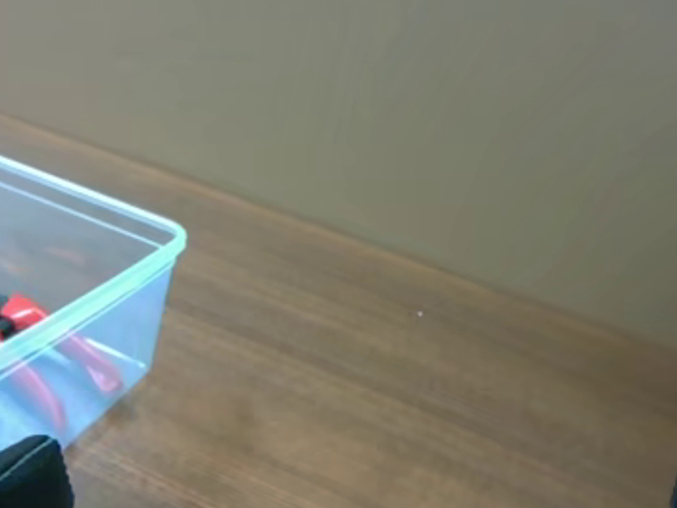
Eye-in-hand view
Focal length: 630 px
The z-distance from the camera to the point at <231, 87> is 644 mm.
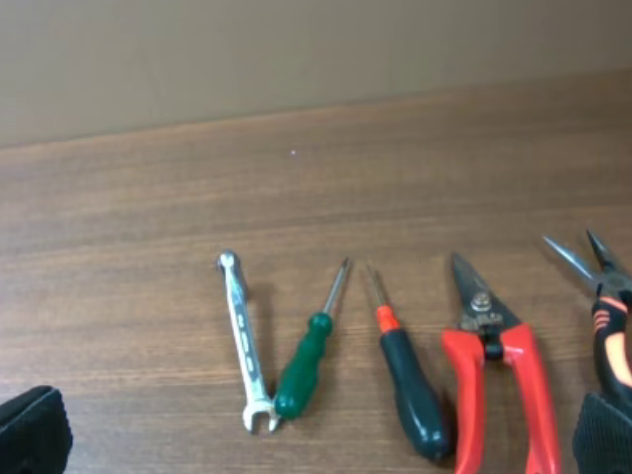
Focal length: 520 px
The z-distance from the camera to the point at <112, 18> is 556 mm.
